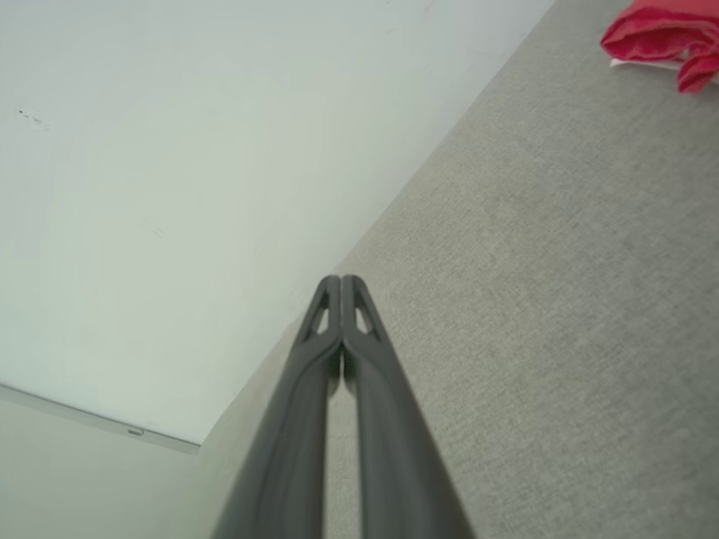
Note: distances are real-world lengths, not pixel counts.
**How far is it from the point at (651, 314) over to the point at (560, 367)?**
4.3 cm

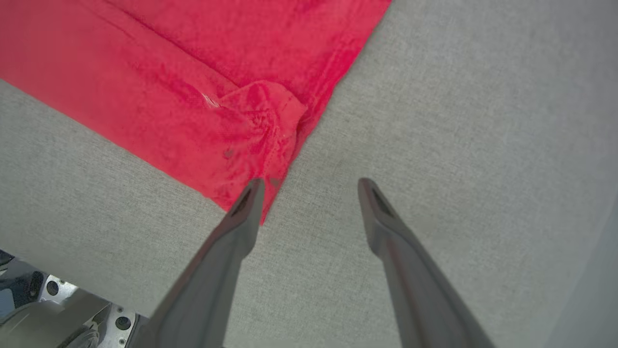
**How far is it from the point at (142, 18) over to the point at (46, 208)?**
16.9 cm

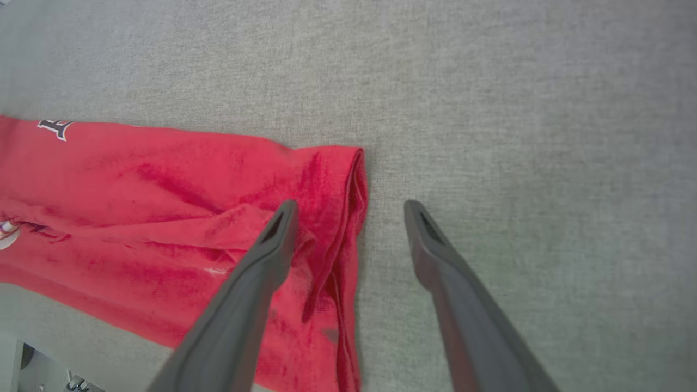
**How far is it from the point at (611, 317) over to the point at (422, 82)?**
12.6 cm

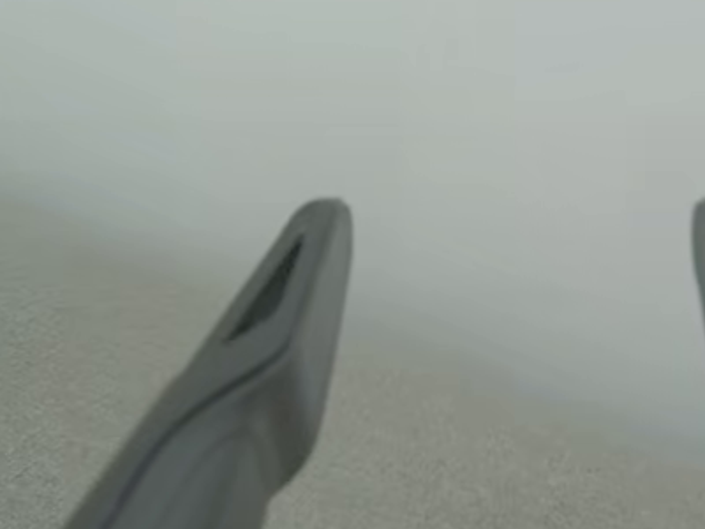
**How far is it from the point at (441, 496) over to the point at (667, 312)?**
24.5 cm

